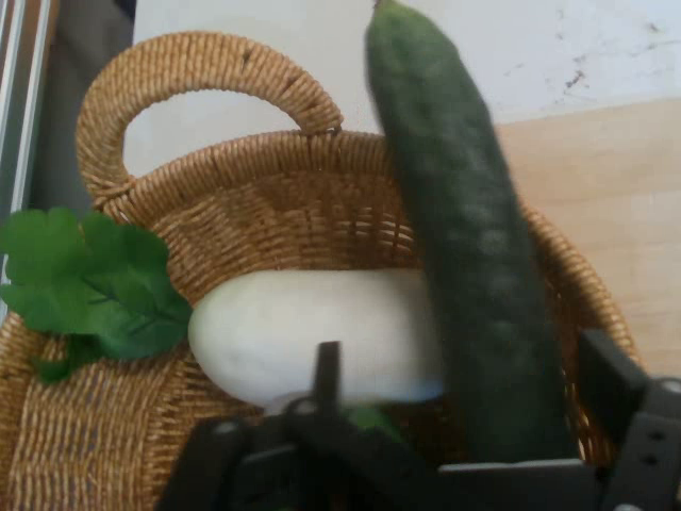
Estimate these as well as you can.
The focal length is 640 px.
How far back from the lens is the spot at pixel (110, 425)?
30.4 centimetres

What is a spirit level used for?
It is used to check whether a surface is perfectly horizontal or vertical.

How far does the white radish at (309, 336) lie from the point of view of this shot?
25.0 centimetres

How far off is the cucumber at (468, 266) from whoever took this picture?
18.1 centimetres

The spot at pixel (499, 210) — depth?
18.1 centimetres

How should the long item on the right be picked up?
Grip gently across its middle.

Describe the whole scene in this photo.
A woven wicker basket with a looped handle holds a dark green cucumber and a thick white radish with green leaves at its left end. Dark gripper parts cover some of the view along the bottom. Behind the basket are a white surface and a patch of light wood.

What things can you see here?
A wicker basket, a cucumber, a white radish with green leaves, and dark gripper parts.

